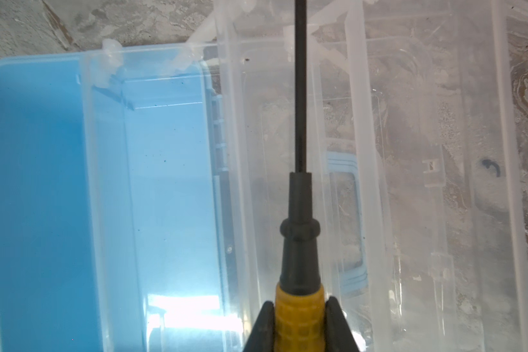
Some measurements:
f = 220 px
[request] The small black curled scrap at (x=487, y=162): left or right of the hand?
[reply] Right, that's it.
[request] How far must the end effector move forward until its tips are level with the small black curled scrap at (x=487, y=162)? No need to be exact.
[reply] The small black curled scrap at (x=487, y=162): 15 cm.
